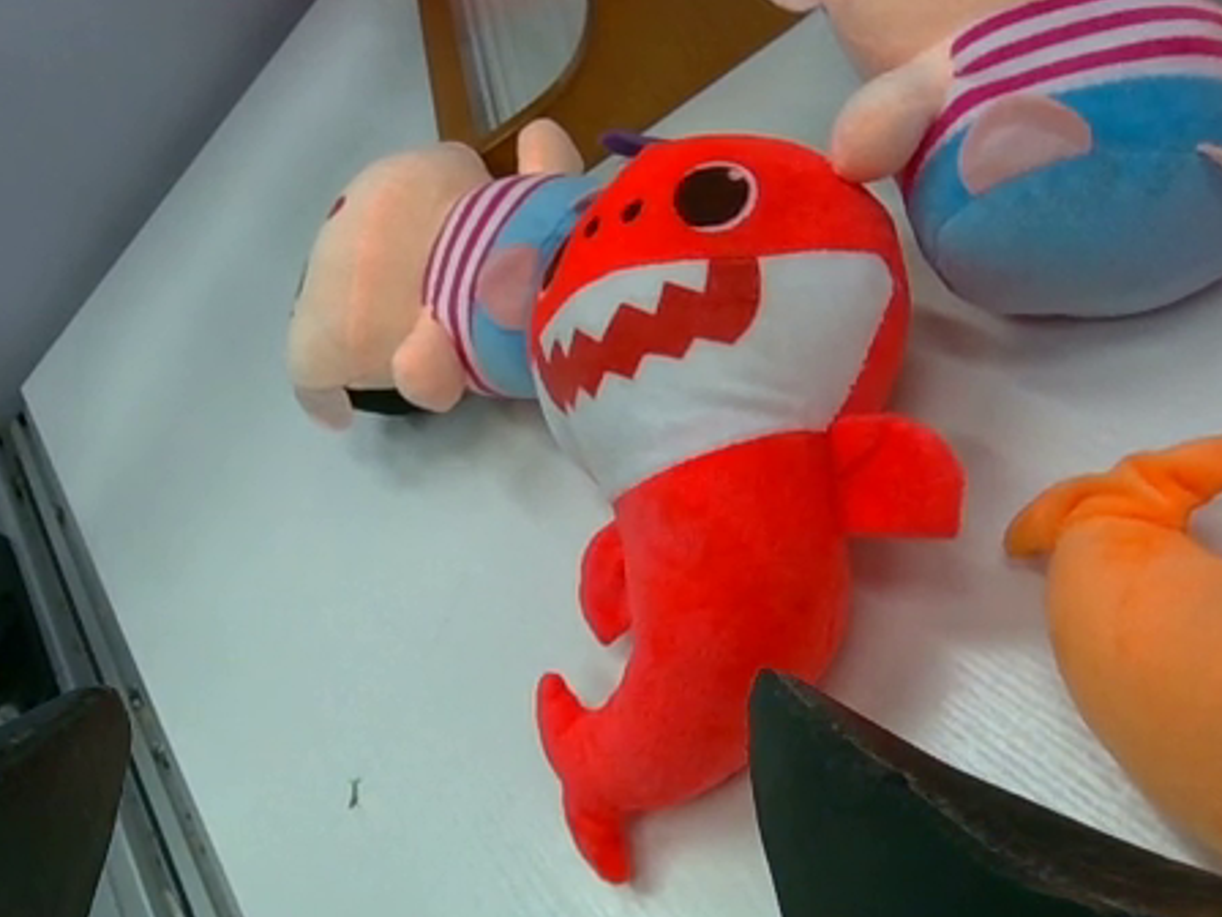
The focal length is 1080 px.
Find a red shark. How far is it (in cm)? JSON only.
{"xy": [724, 307], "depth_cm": 28.7}
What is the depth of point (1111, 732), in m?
0.240
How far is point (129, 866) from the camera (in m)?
0.494
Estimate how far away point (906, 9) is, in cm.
30.3
